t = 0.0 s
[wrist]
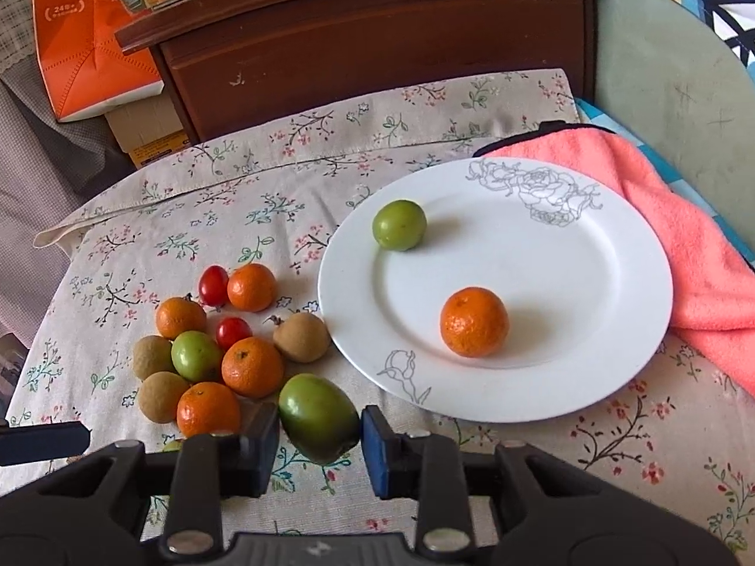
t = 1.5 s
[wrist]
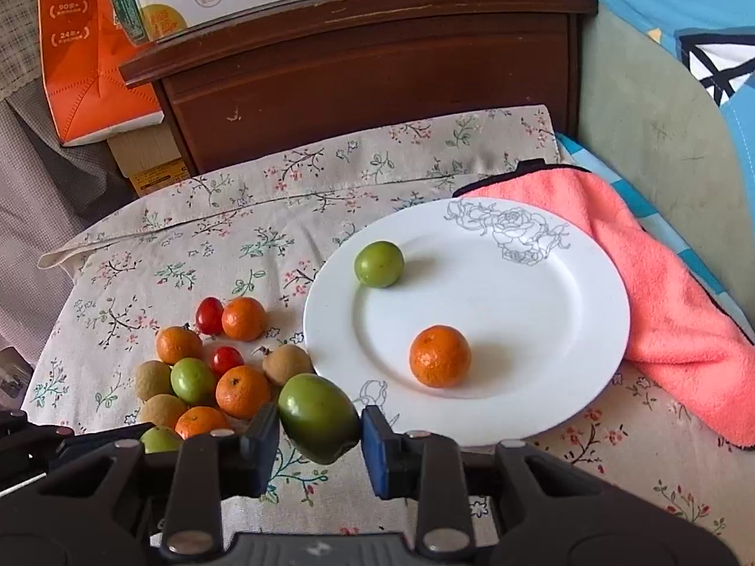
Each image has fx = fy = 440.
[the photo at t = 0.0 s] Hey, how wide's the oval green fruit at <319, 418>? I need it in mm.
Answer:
22
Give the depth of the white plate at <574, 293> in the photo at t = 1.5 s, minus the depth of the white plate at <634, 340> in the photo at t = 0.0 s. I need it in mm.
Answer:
72
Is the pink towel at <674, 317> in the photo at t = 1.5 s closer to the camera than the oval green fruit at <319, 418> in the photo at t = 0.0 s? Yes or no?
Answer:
No
